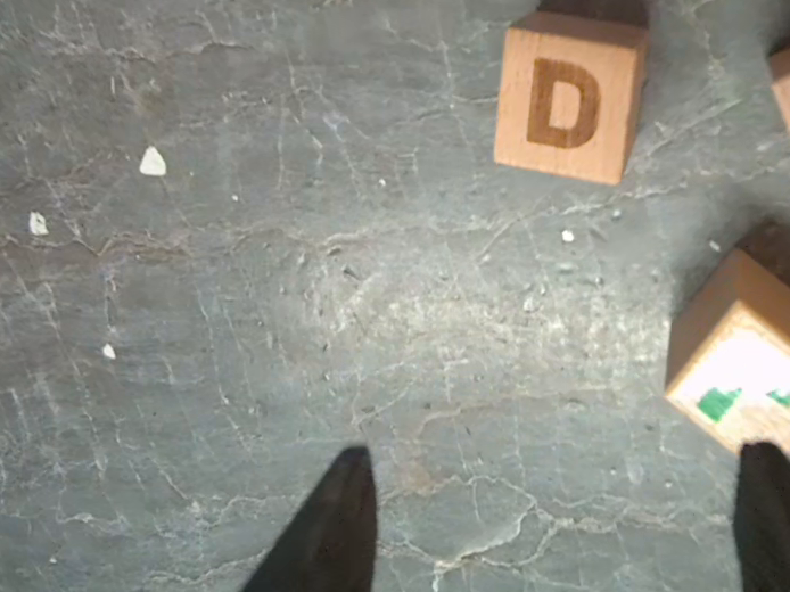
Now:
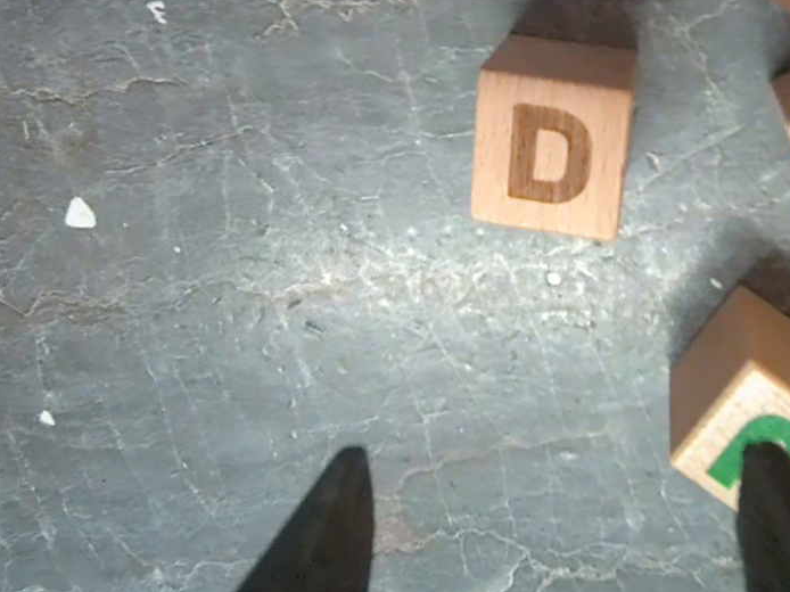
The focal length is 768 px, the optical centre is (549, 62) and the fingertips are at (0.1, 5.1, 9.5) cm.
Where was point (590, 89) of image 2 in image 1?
[601, 46]
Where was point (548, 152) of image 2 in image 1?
[563, 102]
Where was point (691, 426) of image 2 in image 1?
[686, 362]
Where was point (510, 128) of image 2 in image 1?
[530, 79]
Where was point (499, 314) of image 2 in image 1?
[517, 267]
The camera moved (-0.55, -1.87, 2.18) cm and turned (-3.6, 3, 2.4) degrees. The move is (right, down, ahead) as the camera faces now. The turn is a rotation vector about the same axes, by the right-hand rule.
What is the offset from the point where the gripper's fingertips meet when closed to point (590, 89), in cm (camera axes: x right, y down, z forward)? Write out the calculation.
Same point in image 1: (601, 46)
Lens distortion: small
Corrected for the turn = (601, 46) rotated by (3.6, -3, -2.4) degrees = (559, -4)
Shift in y = -4 − 89 = -93 px
Pixels from centre = -4 − 62 = -66 px
Depth = (focal length × move down − pixels from centre × move ahead) ÷ shift = (768 × (-1.87) − (-66) × 2.18) ÷ (-93) = (-1436.16 − (-143.88)) ÷ (-93) = -1292.28 ÷ (-93) = 13.9 cm
Right of the camera = (x − centre x) × depth ÷ focal length = (590 − 549) × 13.9 ÷ 768 = 0.7 cm
Down from the camera = (y − centre y) × depth ÷ focal length = (89 − 62) × 13.9 ÷ 768 = 0.5 cm
From the fingertips = (right, down, depth) − fingertips = (0.7, 0.5, 13.9) − (0.1, 5.1, 9.5) = (0.6, -4.6, 4.4) cm
Between the fingers? no
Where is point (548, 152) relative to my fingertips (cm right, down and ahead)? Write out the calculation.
Same point in image 1: (563, 102)
Lens distortion: small
Corrected for the turn = (563, 102) rotated by (3.6, -3, -2.4) degrees = (523, 54)
Shift in y = 54 − 152 = -98 px
Pixels from centre = 54 − 62 = -8 px
Depth = (focal length × move down − pixels from centre × move ahead) ÷ shift = (768 × (-1.87) − (-8) × 2.18) ÷ (-98) = (-1436.16 − (-17.44)) ÷ (-98) = -1418.72 ÷ (-98) = 14.5 cm
Right of the camera = (x − centre x) × depth ÷ focal length = (548 − 549) × 14.5 ÷ 768 = 0.0 cm
Down from the camera = (y − centre y) × depth ÷ focal length = (152 − 62) × 14.5 ÷ 768 = 1.7 cm
From the fingertips = (right, down, depth) − fingertips = (0.0, 1.7, 14.5) − (0.1, 5.1, 9.5) = (-0.1, -3.4, 5.0) cm
Between the fingers? no
